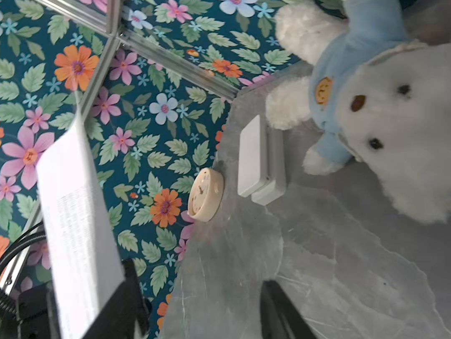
Q1. Suppose a caption reads 'the clock appears on the right side of the teddy bear'. Is the caption correct?
(A) no
(B) yes
A1. A

Q2. If you packed items into a bag while scanning the picture left to right, would the teddy bear go in after the clock?
(A) yes
(B) no
A2. A

Q3. If you read the image row by row starting at the bottom edge, which of the teddy bear or the clock comes up first?
(A) the clock
(B) the teddy bear
A3. A

Q4. If the true camera distance of the teddy bear were mistakenly recorded as the distance of the clock, would the recorded value for the clock be too low or too high?
(A) too high
(B) too low
A4. B

Q5. Moving straight from the camera at a steady speed, which of the teddy bear or the clock would be reached later?
(A) the teddy bear
(B) the clock
A5. B

Q6. Moving your eyes upward from the bottom of the picture, which do you hit first: the teddy bear or the clock?
(A) the teddy bear
(B) the clock
A6. B

